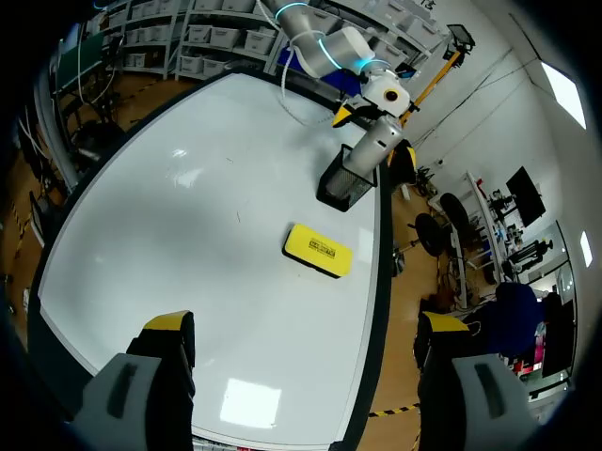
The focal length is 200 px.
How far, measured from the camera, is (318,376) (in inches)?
9.28

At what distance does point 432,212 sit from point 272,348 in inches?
106.19

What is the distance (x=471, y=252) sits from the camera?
232.2 centimetres

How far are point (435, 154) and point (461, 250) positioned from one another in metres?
1.339

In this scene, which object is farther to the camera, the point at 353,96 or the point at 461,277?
the point at 461,277

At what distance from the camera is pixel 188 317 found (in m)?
0.079

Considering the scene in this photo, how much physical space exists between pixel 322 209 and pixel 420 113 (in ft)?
7.920

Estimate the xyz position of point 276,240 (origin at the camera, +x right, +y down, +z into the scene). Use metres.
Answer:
(-0.047, 0.016, 0.312)

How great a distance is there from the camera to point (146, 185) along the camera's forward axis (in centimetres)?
25.1

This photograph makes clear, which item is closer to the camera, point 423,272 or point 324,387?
point 324,387

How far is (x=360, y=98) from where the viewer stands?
0.312m

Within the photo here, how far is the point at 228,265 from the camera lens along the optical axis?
0.863 ft

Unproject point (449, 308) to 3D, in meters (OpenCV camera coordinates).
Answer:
(1.373, 0.754, 1.427)

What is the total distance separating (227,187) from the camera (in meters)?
0.317

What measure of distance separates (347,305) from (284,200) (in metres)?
0.214

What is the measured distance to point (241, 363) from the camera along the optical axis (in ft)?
0.683

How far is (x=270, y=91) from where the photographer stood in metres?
0.527

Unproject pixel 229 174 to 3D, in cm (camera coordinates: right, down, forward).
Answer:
(-13.9, -10.1, 33.0)

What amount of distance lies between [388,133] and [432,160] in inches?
109.07

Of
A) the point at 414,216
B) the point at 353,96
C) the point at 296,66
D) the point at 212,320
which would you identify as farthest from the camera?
the point at 414,216

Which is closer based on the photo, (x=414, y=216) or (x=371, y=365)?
(x=371, y=365)

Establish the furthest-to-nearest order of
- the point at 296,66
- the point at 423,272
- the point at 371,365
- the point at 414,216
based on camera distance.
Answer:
the point at 414,216
the point at 423,272
the point at 296,66
the point at 371,365

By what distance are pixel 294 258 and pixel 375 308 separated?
0.178 m
